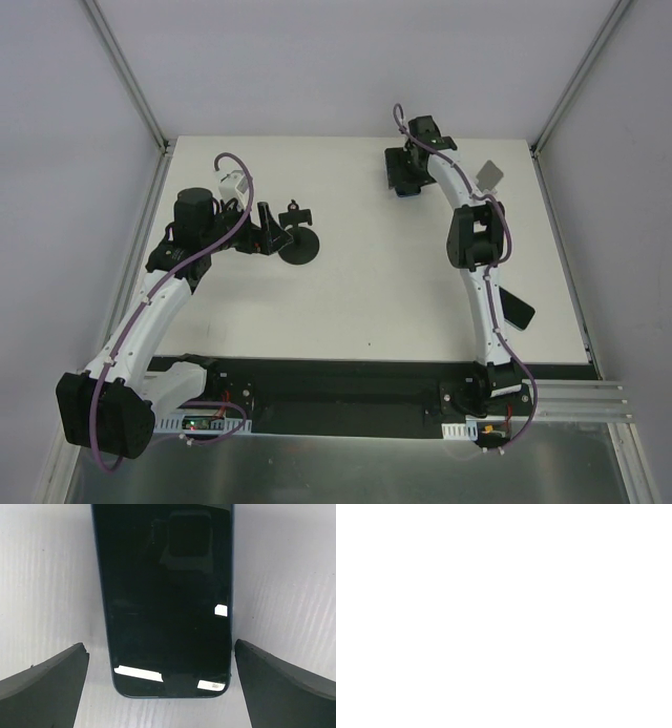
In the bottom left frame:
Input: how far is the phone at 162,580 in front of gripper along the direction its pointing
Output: 0.8 inches or so.
